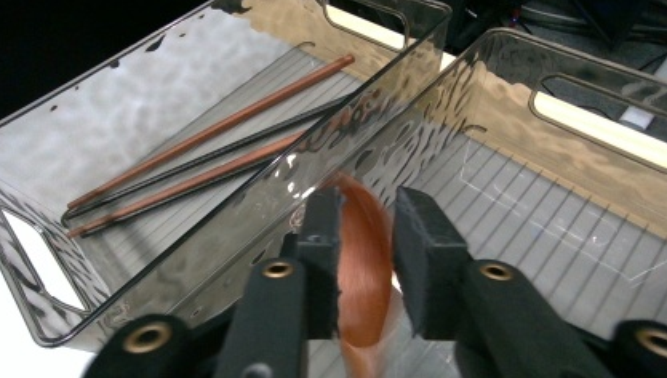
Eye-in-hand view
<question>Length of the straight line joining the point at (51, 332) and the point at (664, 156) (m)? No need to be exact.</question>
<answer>0.29 m</answer>
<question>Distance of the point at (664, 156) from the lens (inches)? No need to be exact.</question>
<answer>7 in</answer>
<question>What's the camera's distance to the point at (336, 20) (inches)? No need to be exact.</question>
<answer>11 in</answer>
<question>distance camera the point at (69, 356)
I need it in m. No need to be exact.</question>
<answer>0.20 m</answer>
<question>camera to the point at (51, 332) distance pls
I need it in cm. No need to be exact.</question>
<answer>13 cm</answer>
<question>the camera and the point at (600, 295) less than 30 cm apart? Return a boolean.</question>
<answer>True</answer>
